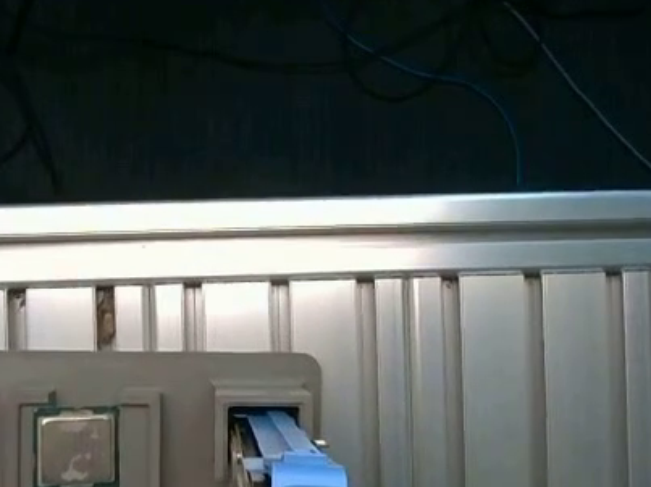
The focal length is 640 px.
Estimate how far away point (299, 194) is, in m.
1.14
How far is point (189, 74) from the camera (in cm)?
112.7
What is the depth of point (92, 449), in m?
0.28
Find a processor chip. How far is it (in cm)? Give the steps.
Pixel: (73, 436)
Edge pixels: (36, 452), (113, 452)
Size in pixels = 113 - 36 = 77 px
Actual size ≈ 3.2 cm
Distance = focal length · actual size / size in pixels = 640 · 3.2 / 77 = 26.6 cm
